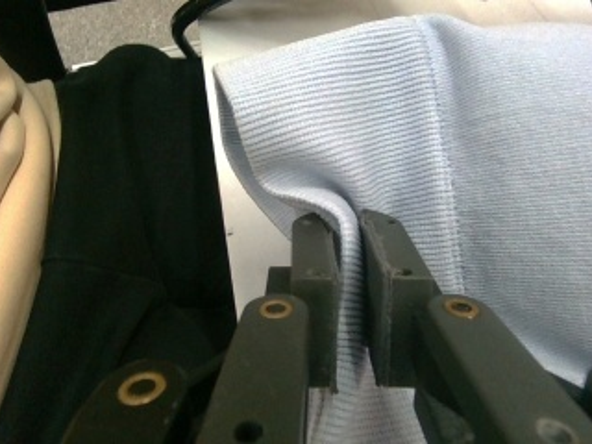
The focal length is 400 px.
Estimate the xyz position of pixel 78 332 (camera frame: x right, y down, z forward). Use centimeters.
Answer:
(-12.4, 6.3, 23.2)

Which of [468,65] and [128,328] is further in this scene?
[128,328]

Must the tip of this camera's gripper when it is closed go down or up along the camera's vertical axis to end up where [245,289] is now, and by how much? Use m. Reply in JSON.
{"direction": "down", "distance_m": 0.021}

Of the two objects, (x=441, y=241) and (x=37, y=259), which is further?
(x=37, y=259)

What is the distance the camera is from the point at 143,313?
0.26 m

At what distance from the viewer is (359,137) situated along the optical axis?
0.11 meters

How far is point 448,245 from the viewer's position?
12.4 cm

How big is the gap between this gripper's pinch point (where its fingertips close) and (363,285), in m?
0.02

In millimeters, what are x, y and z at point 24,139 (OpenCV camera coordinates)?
(-165, -50, 248)

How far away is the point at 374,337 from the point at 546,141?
83 millimetres

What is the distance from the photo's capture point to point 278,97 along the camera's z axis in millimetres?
104

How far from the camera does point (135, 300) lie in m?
0.26

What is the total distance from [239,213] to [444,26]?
109mm

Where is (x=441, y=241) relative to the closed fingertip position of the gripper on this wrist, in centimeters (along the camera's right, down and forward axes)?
(3.3, 0.0, 1.2)

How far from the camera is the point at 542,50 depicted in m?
0.14

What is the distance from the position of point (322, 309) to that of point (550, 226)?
3.22 inches

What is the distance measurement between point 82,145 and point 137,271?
0.10 meters

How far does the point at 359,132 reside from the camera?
11.4 centimetres

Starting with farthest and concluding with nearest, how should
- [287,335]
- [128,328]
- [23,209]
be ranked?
[128,328], [23,209], [287,335]

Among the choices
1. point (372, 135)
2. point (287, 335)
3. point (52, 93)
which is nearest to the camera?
point (287, 335)

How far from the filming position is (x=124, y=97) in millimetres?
312

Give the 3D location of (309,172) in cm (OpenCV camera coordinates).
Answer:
(0.4, -1.3, 11.0)

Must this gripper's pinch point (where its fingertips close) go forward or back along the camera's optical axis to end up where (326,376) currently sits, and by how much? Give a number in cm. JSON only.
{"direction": "back", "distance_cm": 3.3}

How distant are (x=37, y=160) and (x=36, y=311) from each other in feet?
0.30

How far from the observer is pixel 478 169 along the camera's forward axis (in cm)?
12.6

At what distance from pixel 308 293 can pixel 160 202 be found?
0.23 m

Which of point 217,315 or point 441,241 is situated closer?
point 441,241
